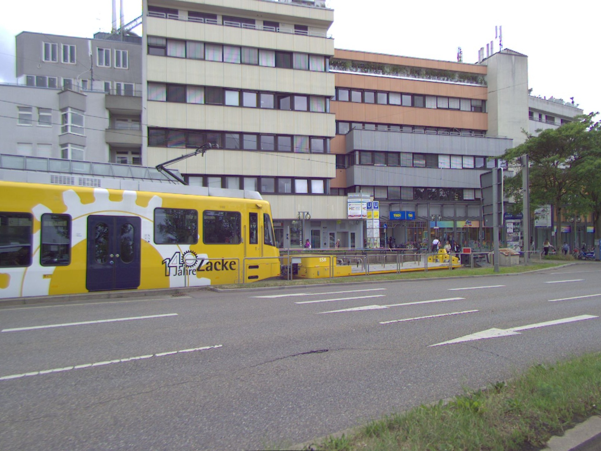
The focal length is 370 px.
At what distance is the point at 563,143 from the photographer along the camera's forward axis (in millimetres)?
33132

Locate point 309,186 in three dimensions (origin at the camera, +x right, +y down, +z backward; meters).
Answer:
(0.84, -3.62, -35.56)

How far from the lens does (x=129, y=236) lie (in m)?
11.7

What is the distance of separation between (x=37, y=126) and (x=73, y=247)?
25799mm

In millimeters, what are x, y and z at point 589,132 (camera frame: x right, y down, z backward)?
(24018, -7454, -31571)

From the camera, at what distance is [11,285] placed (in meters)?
9.91

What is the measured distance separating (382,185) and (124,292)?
35.4 meters

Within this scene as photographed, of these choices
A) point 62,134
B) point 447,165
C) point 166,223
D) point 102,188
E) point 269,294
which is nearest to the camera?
point 269,294

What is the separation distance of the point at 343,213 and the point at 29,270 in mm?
28388

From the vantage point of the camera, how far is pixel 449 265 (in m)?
22.0

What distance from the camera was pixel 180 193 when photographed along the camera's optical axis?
41.7 ft

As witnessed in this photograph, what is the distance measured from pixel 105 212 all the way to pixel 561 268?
2432 cm

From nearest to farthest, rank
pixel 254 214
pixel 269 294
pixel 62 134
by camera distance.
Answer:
pixel 269 294 → pixel 254 214 → pixel 62 134

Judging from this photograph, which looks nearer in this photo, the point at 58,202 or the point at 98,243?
the point at 58,202

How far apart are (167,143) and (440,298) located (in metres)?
28.4

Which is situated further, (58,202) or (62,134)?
(62,134)

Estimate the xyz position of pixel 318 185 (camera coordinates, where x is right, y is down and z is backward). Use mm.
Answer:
(1740, -3731, -35924)

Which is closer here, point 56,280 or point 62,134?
point 56,280

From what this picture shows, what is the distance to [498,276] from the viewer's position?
55.4ft

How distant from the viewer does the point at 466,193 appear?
1790 inches

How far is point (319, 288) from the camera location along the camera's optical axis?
12.4m

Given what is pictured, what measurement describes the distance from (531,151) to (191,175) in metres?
30.3

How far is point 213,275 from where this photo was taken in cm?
1338
